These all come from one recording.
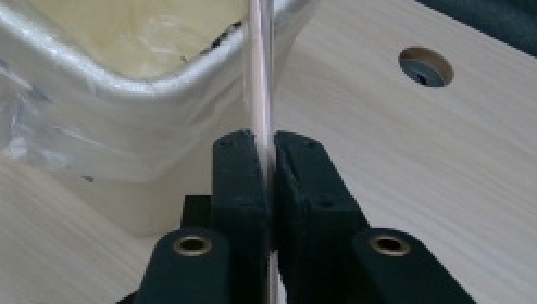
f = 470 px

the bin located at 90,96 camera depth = 171 millimeters.
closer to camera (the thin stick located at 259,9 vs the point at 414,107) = The thin stick located at 259,9.
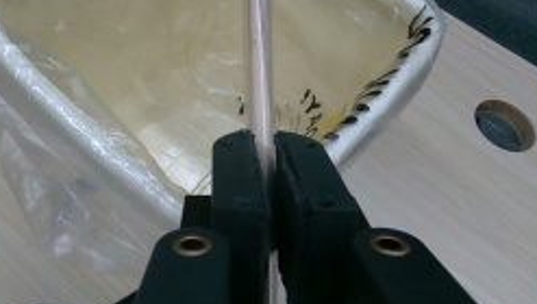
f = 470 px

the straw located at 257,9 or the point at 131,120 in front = The straw located at 257,9.
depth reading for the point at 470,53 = 419 millimeters.
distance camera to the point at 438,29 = 204 millimeters.
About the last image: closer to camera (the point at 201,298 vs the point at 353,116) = The point at 201,298.
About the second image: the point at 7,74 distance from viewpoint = 156 millimeters.
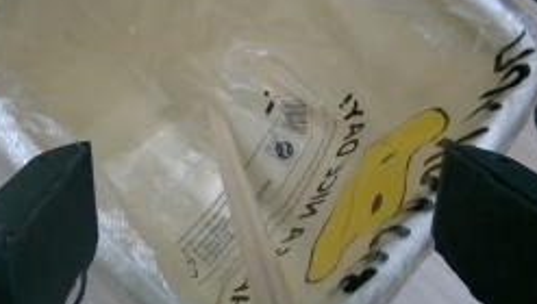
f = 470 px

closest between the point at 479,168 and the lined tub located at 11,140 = The point at 479,168.
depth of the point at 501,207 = 82 millimeters.
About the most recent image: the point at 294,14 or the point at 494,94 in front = The point at 494,94.
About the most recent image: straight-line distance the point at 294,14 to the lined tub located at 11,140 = 161 millimeters.
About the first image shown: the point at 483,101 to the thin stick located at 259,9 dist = 344 millimeters.
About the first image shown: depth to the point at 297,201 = 81 millimeters.
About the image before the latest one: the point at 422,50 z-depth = 197 millimeters.
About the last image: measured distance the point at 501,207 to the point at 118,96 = 187 millimeters.
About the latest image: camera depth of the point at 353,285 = 126 millimeters.
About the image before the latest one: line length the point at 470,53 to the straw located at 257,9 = 353 millimeters.
